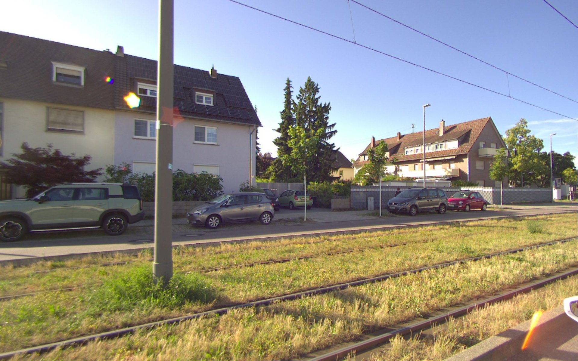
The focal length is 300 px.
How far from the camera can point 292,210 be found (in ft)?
64.7

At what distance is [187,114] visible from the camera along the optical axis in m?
20.9

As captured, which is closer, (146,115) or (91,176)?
(91,176)

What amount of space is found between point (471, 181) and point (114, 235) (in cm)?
4031

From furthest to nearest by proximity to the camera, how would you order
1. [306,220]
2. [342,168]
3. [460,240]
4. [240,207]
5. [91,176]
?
[342,168]
[91,176]
[306,220]
[240,207]
[460,240]

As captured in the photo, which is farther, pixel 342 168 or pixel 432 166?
pixel 342 168

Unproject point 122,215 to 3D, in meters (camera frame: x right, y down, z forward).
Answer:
(-6.21, 1.15, 10.93)

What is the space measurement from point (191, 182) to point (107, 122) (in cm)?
697

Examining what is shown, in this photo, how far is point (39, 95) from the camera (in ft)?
55.6

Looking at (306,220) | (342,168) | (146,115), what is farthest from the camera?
(342,168)

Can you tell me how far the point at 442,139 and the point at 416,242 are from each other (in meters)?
42.7

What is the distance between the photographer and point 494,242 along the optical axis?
8322mm

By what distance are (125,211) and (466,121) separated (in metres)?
49.5

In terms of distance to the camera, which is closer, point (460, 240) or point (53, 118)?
point (460, 240)

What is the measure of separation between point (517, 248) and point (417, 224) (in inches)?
198

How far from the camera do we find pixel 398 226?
1160cm

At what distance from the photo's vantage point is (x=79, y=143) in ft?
59.8

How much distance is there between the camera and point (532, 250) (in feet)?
23.3

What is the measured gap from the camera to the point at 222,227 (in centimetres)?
1256

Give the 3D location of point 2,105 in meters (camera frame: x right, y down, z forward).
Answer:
(-16.00, -4.13, 16.40)

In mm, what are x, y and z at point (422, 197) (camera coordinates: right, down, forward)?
(8552, 927, 19265)

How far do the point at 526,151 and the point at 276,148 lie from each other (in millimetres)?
48402

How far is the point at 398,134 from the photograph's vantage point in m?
57.3
